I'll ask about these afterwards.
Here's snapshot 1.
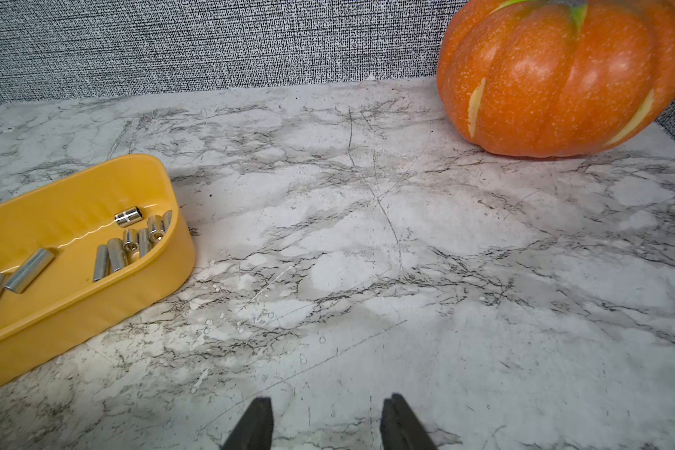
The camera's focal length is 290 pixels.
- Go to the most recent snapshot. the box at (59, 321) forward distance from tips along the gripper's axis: 4.6 inches
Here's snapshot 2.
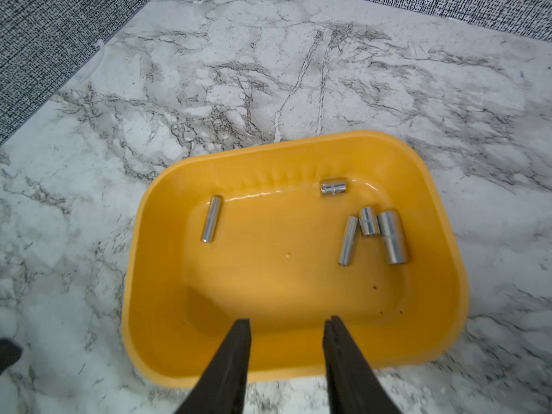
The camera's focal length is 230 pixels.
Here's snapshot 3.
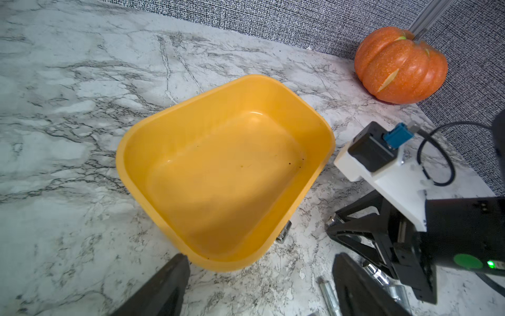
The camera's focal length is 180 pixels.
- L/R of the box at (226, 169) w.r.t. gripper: left
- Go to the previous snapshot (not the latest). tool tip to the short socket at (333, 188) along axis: 6.2 inches
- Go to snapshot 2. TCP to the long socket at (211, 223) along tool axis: 5.7 inches
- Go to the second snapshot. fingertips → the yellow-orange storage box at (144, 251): 6.1 inches
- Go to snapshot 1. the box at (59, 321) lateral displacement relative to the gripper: left 8.4 inches
